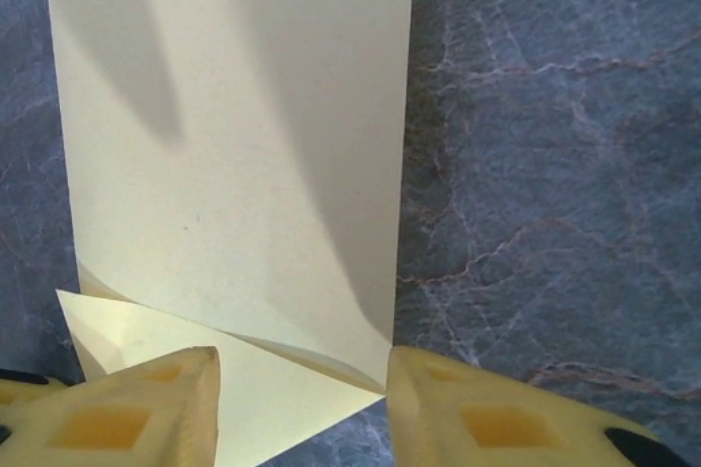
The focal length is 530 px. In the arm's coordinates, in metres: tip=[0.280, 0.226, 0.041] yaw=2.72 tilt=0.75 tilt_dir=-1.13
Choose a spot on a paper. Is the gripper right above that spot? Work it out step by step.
Paper: pixel (230, 0)
Spot straight below the gripper: (372, 337)
Offset right in the picture ≈ -0.037 m
Offset up in the picture ≈ 0.079 m
Picture right, in the arm's axes = (cos(yaw), sin(yaw)) = (cos(2.72), sin(2.72)) = (-0.912, 0.409)
Picture up, in the arm's axes = (-sin(yaw), cos(yaw)) = (-0.409, -0.912)
Move = offset right × picture right + offset up × picture up = -0.037 × (-0.912, 0.409) + 0.079 × (-0.409, -0.912) = (0.001, -0.087) m
Goal = tip + move = (0.280, 0.226) + (0.001, -0.087) = (0.281, 0.139) m
Length of the move = √(0.001² + (-0.087)²) = 0.087 m
Lined up (within 0.02 m)? 0.087 ≥ 0.02, so no
